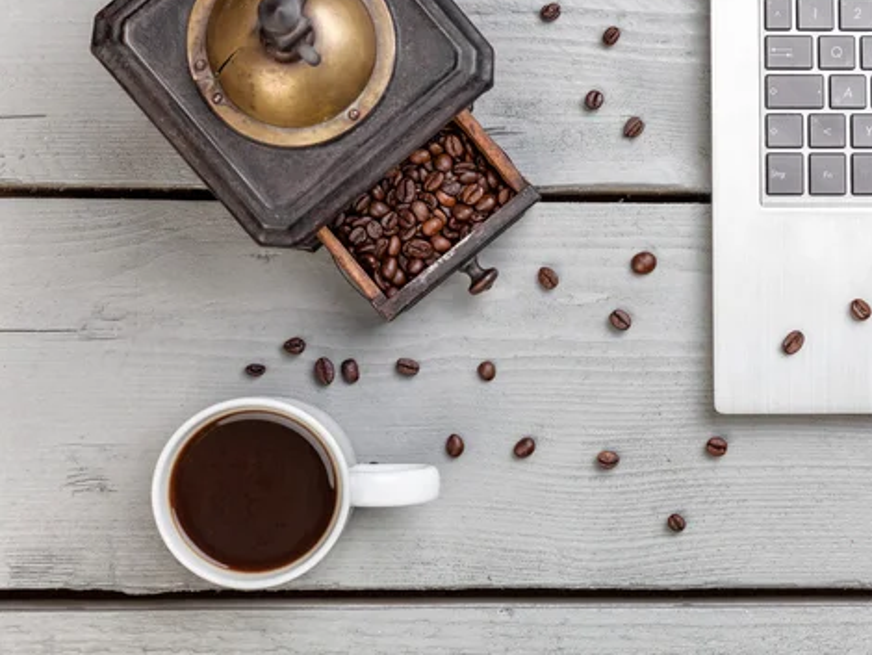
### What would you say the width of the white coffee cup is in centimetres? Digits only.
7.8

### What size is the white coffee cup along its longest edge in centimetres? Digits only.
12.1

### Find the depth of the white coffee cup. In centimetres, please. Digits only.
71.2

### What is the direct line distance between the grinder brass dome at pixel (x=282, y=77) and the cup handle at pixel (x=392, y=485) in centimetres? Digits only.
17.9

